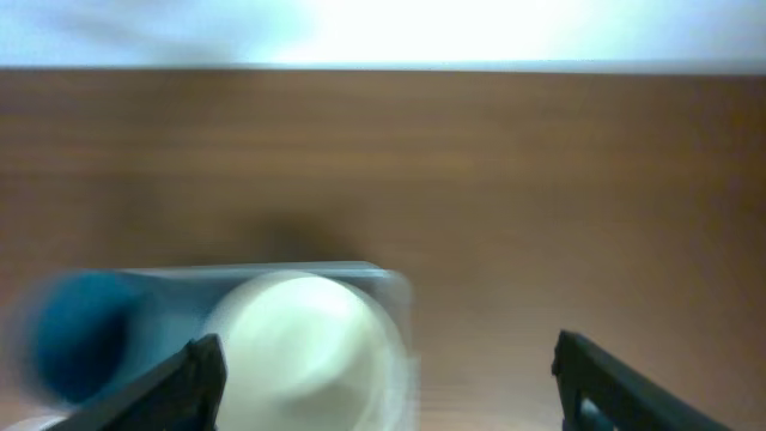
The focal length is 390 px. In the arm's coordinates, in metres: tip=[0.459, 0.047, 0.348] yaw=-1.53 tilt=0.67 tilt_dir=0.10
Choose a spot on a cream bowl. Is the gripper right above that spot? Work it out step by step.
Cream bowl: at (304, 347)
Spot straight below the gripper: (394, 320)
Offset right in the picture ≈ -0.097 m
Offset up in the picture ≈ -0.030 m
Picture right, in the arm's axes = (cos(yaw), sin(yaw)) = (cos(-1.53), sin(-1.53)) = (0.041, -0.999)
Picture up, in the arm's axes = (-sin(yaw), cos(yaw)) = (0.999, 0.041)
Move = offset right × picture right + offset up × picture up = -0.097 × (0.041, -0.999) + (-0.030) × (0.999, 0.041) = (-0.034, 0.096) m
Goal = tip + move = (0.459, 0.047) + (-0.034, 0.096) = (0.425, 0.143) m
Length of the move = √((-0.034)² + 0.096²) = 0.102 m
Lined up (within 0.02 m)? 0.102 ≥ 0.02, so no
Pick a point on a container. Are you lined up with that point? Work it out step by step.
Container: at (389, 287)
Spot straight below the gripper: (394, 320)
Offset right in the picture ≈ -0.005 m
Offset up in the picture ≈ 0.036 m
Picture right, in the arm's axes = (cos(yaw), sin(yaw)) = (cos(-1.53), sin(-1.53)) = (0.041, -0.999)
Picture up, in the arm's axes = (-sin(yaw), cos(yaw)) = (0.999, 0.041)
Move = offset right × picture right + offset up × picture up = -0.005 × (0.041, -0.999) + 0.036 × (0.999, 0.041) = (0.036, 0.006) m
Goal = tip + move = (0.459, 0.047) + (0.036, 0.006) = (0.495, 0.053) m
Length of the move = √(0.036² + 0.006²) = 0.036 m
Lined up (within 0.02 m)? 0.036 ≥ 0.02, so no
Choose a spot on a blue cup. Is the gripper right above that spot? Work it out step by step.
Blue cup: at (77, 335)
Spot straight below the gripper: (394, 320)
Offset right in the picture ≈ -0.236 m
Offset up in the picture ≈ -0.011 m
Picture right, in the arm's axes = (cos(yaw), sin(yaw)) = (cos(-1.53), sin(-1.53)) = (0.041, -0.999)
Picture up, in the arm's axes = (-sin(yaw), cos(yaw)) = (0.999, 0.041)
Move = offset right × picture right + offset up × picture up = -0.236 × (0.041, -0.999) + (-0.011) × (0.999, 0.041) = (-0.021, 0.235) m
Goal = tip + move = (0.459, 0.047) + (-0.021, 0.235) = (0.438, 0.282) m
Length of the move = √((-0.021)² + 0.235²) = 0.236 m
Lined up (within 0.02 m)? 0.236 ≥ 0.02, so no
